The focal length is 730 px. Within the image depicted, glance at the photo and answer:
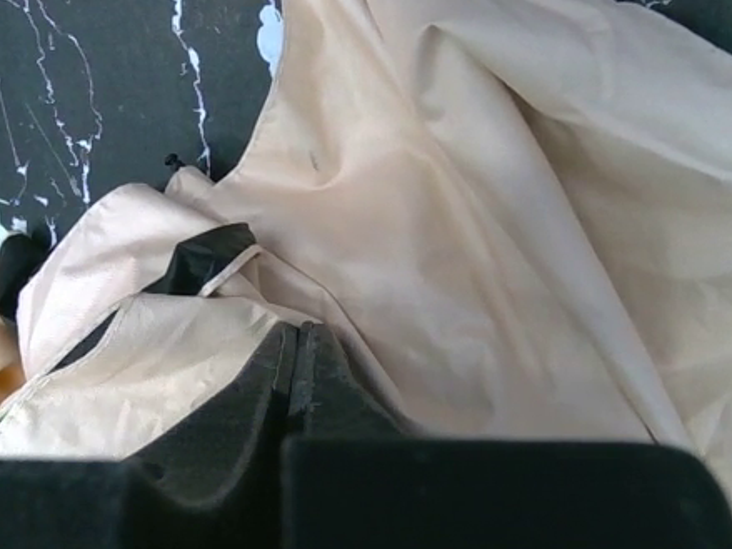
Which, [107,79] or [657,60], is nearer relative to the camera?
[657,60]

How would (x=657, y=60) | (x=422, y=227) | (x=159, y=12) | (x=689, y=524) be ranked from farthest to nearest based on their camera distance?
(x=159, y=12), (x=422, y=227), (x=657, y=60), (x=689, y=524)

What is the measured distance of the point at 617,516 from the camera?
0.03 m

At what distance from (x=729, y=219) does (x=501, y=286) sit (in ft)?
0.14

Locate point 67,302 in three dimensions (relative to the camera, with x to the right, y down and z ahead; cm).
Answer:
(-7.5, 0.7, 17.8)

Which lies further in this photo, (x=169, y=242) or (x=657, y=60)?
(x=169, y=242)

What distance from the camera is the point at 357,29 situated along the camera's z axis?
14.7 cm

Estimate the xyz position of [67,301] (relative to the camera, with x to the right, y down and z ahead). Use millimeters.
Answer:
(-75, 7, 178)

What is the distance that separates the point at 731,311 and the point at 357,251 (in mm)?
74

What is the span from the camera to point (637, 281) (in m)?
0.14

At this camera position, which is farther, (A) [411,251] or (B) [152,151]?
(B) [152,151]

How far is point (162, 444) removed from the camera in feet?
0.28

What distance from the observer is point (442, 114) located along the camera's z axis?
0.14 meters

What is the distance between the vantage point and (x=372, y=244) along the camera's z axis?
15.4 cm

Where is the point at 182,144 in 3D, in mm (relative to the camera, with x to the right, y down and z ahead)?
(-48, -34, 185)

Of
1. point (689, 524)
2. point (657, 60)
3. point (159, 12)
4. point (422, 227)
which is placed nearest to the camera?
point (689, 524)

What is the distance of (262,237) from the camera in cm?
16.3

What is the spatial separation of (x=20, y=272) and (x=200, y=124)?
8.2 centimetres

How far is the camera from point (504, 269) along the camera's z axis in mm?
144

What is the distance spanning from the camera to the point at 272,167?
0.17 m

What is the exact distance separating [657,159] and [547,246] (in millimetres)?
25

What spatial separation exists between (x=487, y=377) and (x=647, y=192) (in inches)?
1.85
